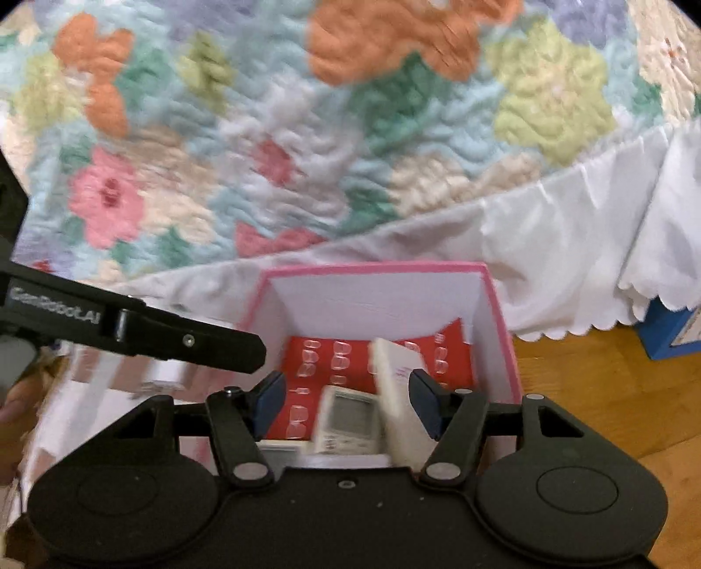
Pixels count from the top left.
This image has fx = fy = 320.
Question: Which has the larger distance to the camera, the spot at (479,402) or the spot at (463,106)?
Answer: The spot at (463,106), by depth.

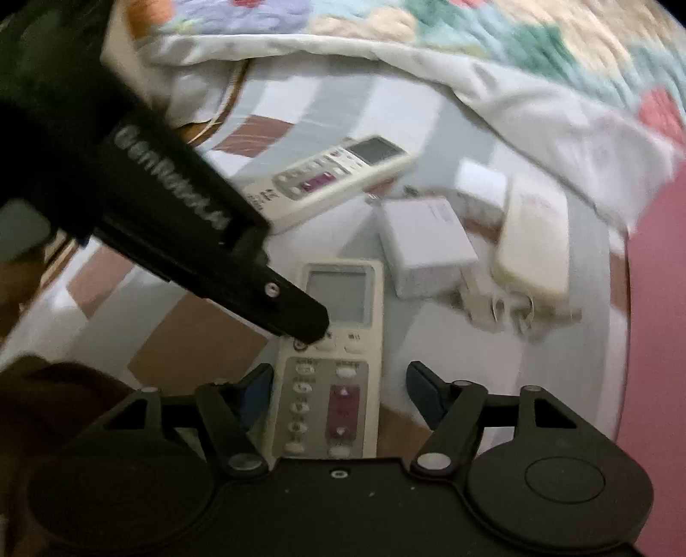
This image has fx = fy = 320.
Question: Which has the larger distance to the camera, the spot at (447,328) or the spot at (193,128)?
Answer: The spot at (193,128), by depth.

